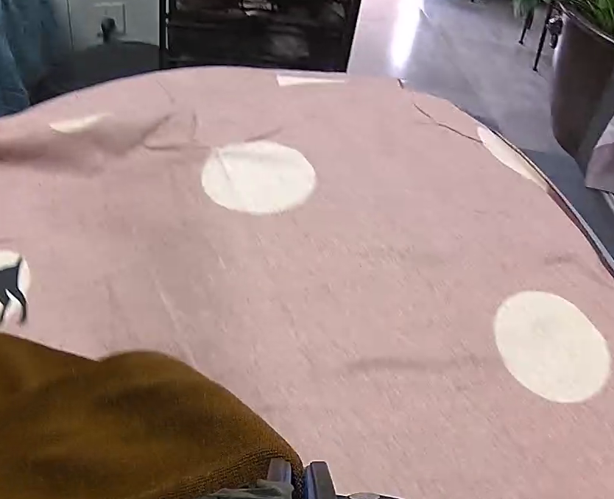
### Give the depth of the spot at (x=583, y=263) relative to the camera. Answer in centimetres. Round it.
32 cm.

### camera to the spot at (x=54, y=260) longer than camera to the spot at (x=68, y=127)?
No.

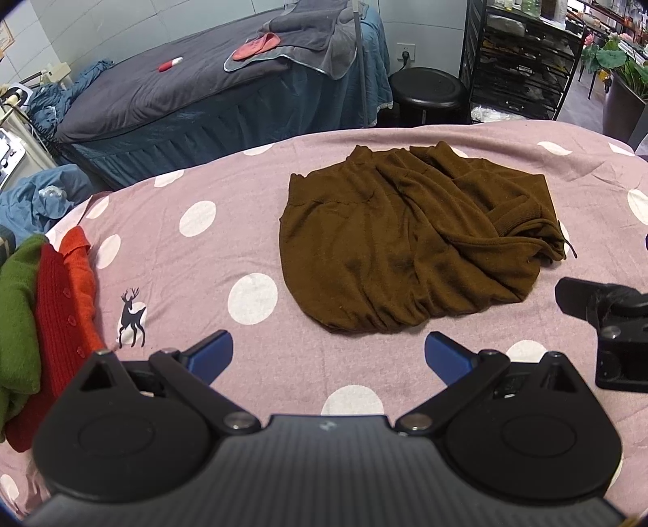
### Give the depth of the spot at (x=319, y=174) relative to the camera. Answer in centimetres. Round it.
41 cm.

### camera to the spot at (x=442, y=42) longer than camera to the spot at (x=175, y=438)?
Yes.

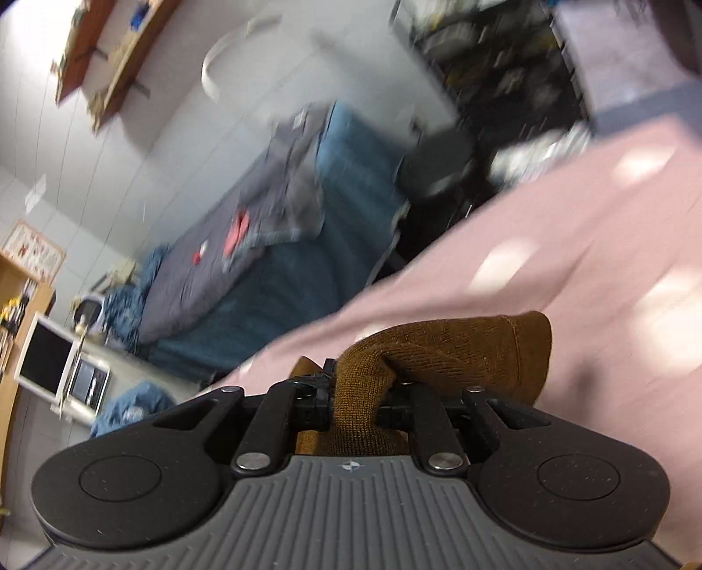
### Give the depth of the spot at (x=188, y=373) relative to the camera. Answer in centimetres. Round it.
150 cm.

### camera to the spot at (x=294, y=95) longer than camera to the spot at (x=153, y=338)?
No.

